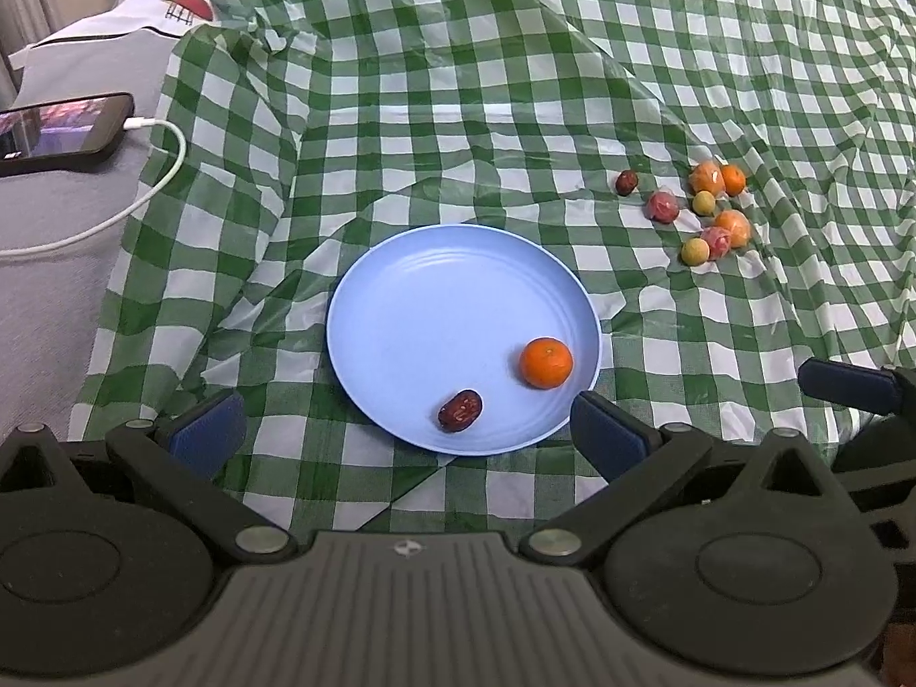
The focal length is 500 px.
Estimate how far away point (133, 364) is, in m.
0.234
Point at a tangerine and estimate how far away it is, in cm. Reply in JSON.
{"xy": [546, 362], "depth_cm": 32.8}
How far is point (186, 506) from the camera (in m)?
0.065
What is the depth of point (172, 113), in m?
0.360
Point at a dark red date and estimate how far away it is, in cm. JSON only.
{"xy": [461, 409], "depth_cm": 31.0}
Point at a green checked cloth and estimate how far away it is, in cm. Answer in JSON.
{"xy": [493, 60], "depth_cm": 55.7}
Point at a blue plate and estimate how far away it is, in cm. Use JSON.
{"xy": [426, 295], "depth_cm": 38.6}
